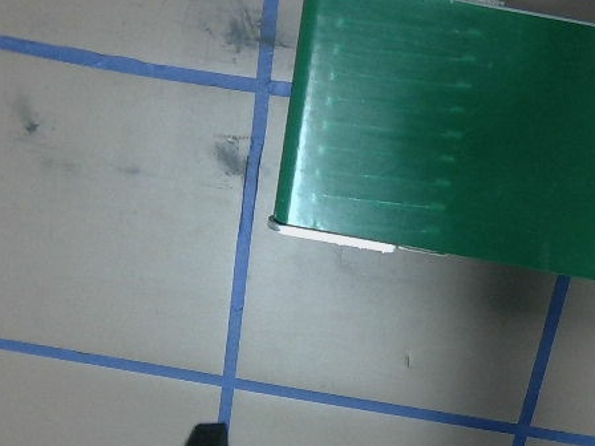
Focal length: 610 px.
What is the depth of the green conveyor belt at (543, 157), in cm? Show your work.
Real span ≈ 15.0 cm
Edge pixels: (524, 266), (568, 22)
Apparent span = √((568 - 524)² + (266 - 22)²) = 248 px
Depth = focal length × real span / apparent span = 610 × 15.0 / 248 = 36.9 cm
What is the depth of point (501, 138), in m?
0.37
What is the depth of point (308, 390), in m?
0.50
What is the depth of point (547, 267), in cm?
39.0
